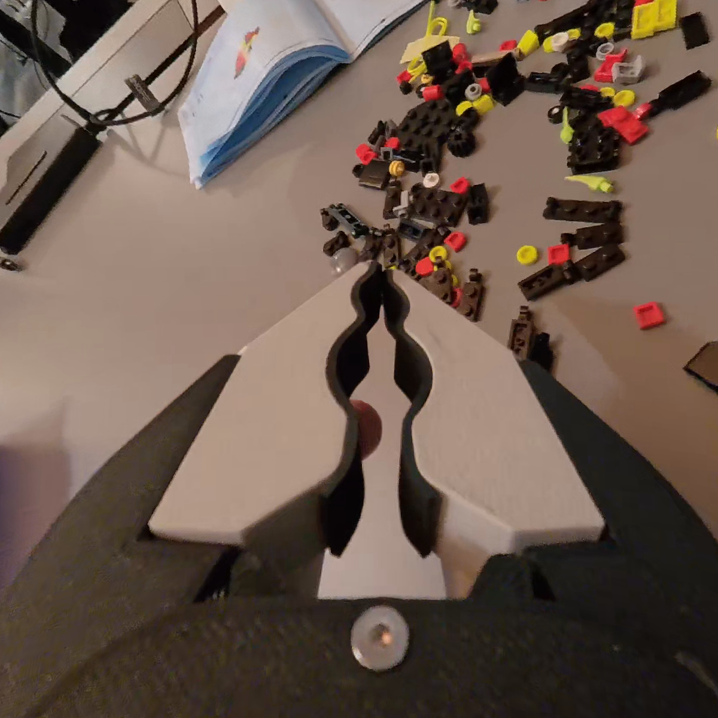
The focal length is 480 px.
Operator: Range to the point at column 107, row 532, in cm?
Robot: about 6.9 cm
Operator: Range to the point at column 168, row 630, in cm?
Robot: about 5.6 cm
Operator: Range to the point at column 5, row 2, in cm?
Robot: about 343.2 cm
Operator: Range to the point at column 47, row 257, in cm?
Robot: about 40.5 cm
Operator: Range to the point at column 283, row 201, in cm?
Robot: about 27.8 cm
